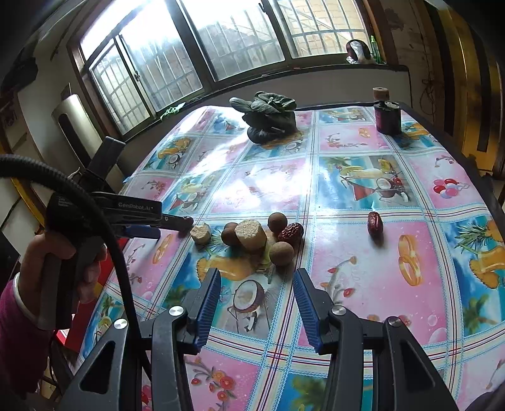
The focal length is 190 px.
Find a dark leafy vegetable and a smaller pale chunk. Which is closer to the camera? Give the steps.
Dark leafy vegetable: at (269, 117), depth ≈ 38.2 cm
Smaller pale chunk: at (200, 234), depth ≈ 23.5 cm
Comparison: 23.5 < 38.2
Closer: smaller pale chunk
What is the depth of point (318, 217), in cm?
20.9
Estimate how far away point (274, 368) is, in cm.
11.8
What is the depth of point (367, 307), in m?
0.126
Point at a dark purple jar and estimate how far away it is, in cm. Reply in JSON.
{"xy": [387, 118], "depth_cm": 26.7}
